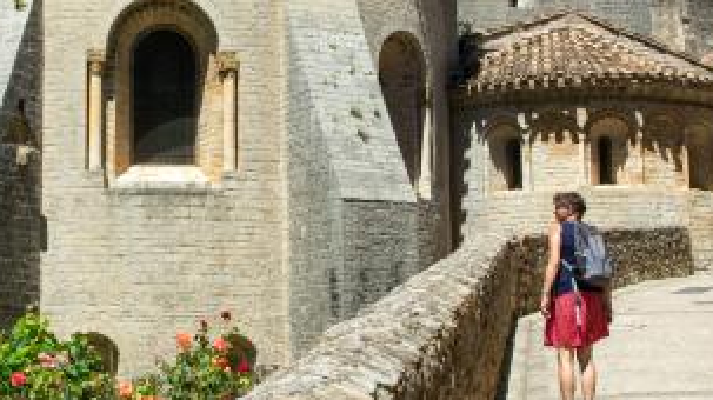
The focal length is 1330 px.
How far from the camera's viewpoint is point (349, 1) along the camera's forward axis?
67.6 ft

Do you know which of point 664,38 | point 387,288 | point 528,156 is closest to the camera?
point 387,288

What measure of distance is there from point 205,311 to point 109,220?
187cm

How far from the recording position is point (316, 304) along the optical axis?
18.5 metres

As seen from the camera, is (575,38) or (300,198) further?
(575,38)

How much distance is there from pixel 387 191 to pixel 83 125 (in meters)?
4.42

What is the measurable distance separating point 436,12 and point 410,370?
59.8 ft

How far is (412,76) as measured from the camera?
74.6 feet

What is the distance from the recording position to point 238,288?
18.8 m

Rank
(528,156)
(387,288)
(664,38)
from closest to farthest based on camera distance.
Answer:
(387,288)
(528,156)
(664,38)

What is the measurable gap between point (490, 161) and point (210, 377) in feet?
44.6

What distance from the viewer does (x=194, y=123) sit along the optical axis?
65.6 ft

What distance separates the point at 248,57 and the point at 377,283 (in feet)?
13.0

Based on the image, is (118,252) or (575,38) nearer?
(118,252)

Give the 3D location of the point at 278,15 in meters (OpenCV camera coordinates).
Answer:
(-1.16, -2.77, 19.86)

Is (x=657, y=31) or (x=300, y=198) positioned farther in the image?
(x=657, y=31)

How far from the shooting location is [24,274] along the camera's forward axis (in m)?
17.8

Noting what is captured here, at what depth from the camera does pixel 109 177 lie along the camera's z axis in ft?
61.9

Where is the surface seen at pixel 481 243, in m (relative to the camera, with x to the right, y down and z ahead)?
(1.40, 0.49, 15.37)

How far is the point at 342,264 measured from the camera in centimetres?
1822

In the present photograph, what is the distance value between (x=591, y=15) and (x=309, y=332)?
15927 millimetres

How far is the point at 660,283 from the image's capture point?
78.0 ft

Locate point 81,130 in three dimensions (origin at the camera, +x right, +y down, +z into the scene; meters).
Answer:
(-3.93, -0.99, 18.73)
